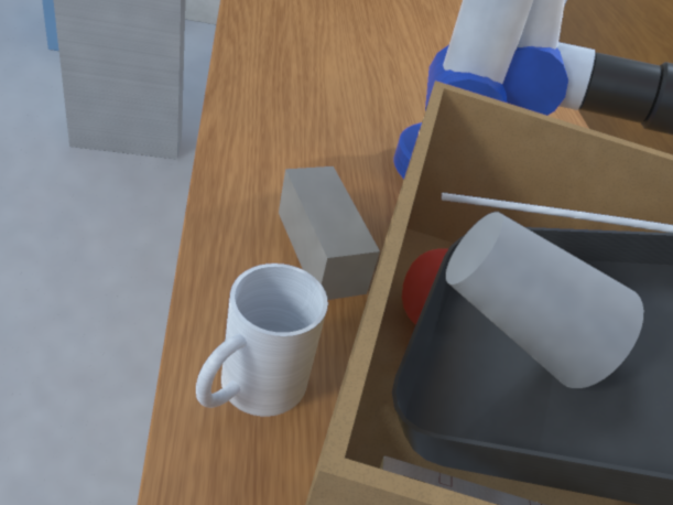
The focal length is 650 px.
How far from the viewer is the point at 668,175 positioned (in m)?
0.579

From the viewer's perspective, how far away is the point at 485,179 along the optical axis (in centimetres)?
63.0

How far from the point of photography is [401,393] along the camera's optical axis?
0.442 m

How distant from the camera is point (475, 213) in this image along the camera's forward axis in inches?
25.95

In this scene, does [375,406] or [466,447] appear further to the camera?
[375,406]

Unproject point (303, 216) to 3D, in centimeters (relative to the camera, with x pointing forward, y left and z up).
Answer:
(60.7, 3.0, 3.3)

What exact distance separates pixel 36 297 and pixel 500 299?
1.304 metres

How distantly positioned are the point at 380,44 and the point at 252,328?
69.0 centimetres

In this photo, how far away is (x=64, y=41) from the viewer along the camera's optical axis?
5.327 ft

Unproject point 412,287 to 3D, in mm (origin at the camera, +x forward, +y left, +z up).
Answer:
(556, -65, -30)

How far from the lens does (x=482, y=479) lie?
1.620 feet

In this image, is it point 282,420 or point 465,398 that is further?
point 282,420

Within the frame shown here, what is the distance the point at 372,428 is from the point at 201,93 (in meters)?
1.828

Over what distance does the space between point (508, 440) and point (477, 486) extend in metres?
0.049

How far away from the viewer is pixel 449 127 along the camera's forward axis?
60.4 cm

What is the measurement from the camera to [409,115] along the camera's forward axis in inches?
34.28
